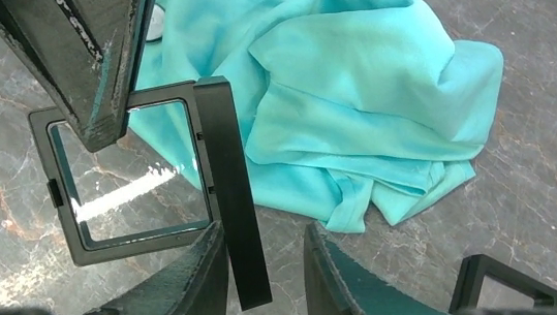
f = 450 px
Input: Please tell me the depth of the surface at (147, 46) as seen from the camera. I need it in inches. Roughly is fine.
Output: ~13 in.
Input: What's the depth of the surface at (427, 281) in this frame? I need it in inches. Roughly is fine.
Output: ~13 in.
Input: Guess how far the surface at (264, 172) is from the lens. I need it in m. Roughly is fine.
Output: ~0.32 m.
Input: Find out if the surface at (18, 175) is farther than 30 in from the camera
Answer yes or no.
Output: No.
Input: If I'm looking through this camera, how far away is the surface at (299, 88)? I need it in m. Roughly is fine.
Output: ~0.30 m.
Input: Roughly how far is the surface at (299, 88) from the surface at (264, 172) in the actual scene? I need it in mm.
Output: ~64 mm.
